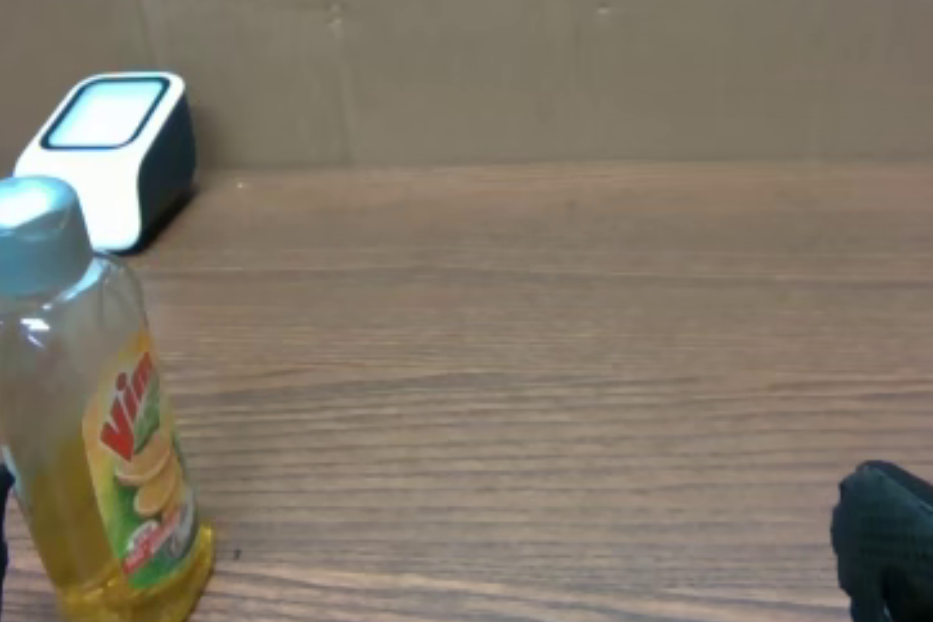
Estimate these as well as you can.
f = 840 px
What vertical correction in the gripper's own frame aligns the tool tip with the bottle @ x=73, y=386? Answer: down 8.4 centimetres
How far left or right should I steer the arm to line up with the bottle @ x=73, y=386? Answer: left 11.0 centimetres
